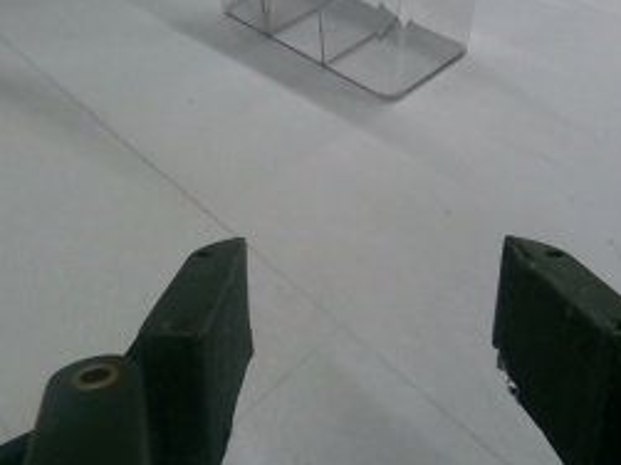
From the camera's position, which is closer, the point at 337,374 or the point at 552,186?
the point at 337,374

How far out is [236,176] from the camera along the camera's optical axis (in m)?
0.217

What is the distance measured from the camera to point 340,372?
159 mm

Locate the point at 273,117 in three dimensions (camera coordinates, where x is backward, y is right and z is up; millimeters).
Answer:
(-239, -16, 51)

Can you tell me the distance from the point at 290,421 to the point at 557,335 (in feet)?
0.302

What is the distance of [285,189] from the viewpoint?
0.210 metres

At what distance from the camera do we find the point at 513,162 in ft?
0.690

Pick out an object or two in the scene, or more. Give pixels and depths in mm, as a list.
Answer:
- container (347,8): 223 mm

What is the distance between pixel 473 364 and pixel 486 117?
0.116 metres

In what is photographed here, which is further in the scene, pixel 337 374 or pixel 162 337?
pixel 337 374

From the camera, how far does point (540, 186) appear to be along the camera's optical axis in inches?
7.92

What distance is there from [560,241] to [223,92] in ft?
0.527

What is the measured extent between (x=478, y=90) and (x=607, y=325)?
19.1cm

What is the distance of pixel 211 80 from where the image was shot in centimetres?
26.1

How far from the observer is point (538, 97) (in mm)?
234

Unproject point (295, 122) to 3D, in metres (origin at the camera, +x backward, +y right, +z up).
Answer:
(-0.236, -0.006, 0.048)

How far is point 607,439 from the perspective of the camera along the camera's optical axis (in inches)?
2.76

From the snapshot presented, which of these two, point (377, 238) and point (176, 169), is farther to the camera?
point (176, 169)
